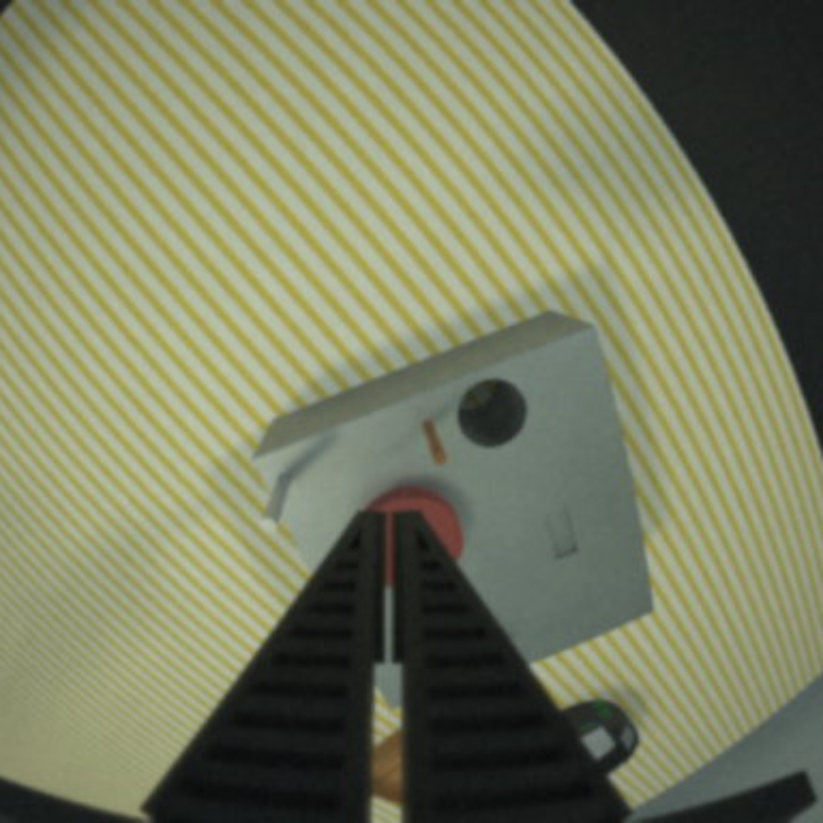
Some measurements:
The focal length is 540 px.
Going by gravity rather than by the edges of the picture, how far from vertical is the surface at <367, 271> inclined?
90°
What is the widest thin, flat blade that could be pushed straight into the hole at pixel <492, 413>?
1.3in
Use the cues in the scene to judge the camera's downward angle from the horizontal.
73°
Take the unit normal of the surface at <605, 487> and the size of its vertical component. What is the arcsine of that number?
90°
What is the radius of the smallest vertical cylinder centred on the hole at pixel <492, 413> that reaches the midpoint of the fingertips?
2.1in
